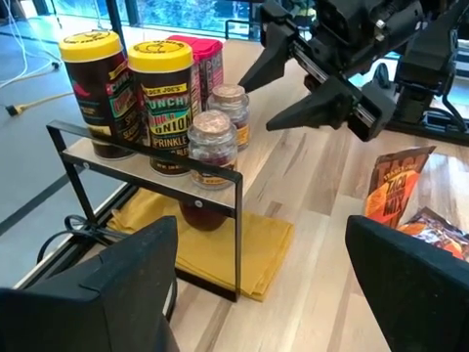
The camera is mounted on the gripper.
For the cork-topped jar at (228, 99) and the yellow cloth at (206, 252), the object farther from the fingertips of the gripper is the yellow cloth.
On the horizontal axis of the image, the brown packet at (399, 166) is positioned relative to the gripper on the right.
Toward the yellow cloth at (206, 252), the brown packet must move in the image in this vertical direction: down.
